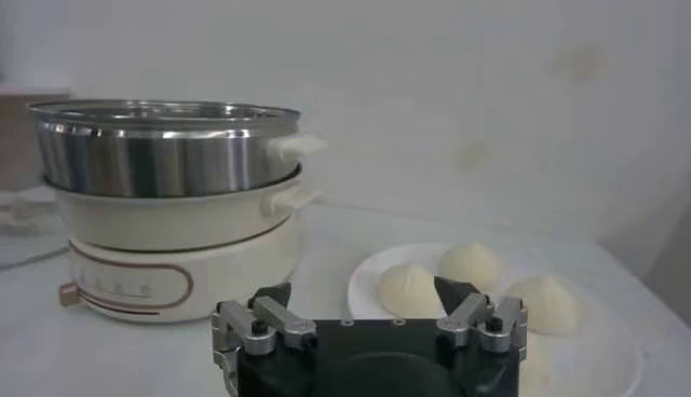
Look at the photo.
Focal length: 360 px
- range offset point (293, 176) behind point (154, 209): 8.8 centimetres.
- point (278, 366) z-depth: 13.7 centimetres.
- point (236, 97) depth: 80.0 centimetres.
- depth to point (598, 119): 62.5 centimetres.
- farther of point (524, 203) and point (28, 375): Point (524, 203).
